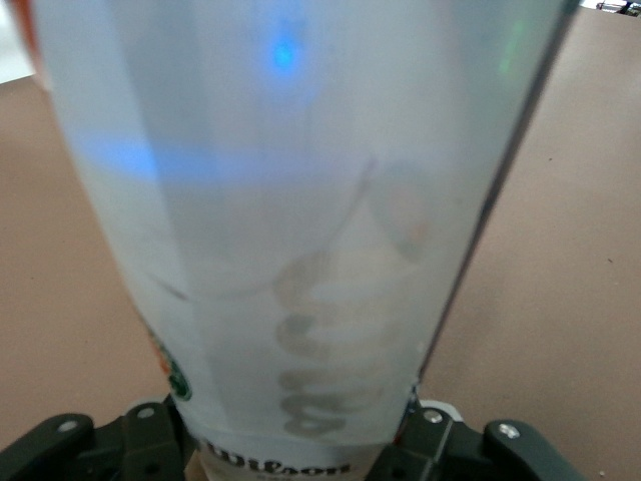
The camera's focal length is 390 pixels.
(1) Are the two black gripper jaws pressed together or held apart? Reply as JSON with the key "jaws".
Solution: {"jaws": "apart"}
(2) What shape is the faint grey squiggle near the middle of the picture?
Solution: a coil, like a spring
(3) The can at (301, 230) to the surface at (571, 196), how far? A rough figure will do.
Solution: Best guess: 35 centimetres.
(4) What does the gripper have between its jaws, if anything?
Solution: a translucent Wilson container
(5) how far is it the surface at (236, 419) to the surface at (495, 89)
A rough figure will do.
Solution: I'd say 9 centimetres.
